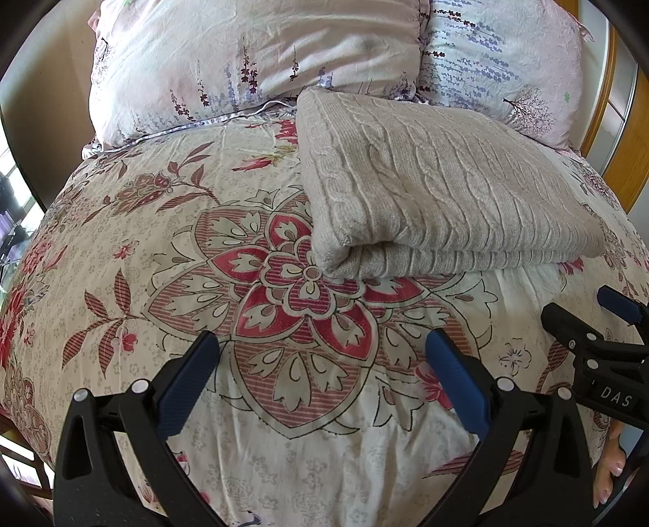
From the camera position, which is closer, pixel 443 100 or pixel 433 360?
pixel 433 360

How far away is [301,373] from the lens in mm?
104

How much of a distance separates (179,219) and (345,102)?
0.499 ft

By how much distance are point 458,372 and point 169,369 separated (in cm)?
10.7

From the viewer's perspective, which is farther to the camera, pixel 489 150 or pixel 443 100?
pixel 443 100

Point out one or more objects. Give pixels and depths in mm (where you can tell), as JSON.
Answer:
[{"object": "floral bedspread", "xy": [284, 308], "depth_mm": 123}, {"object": "beige cable-knit sweater", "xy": [438, 191]}]

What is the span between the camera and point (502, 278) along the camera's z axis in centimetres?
13.2

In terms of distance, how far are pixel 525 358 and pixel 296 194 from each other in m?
0.184

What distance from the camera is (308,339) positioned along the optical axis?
113 mm

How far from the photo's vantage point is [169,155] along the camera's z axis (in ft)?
0.777

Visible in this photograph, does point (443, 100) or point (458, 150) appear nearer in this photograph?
point (458, 150)

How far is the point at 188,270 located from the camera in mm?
137

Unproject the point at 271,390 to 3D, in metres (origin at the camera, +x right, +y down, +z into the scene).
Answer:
(-0.023, 0.056, 0.100)

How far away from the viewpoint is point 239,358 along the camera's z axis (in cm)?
10.8

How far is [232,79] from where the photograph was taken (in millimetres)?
227

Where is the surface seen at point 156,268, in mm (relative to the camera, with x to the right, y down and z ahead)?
(-108, 3, 137)

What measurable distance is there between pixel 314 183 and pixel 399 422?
0.394 ft

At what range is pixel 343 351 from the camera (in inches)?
4.33
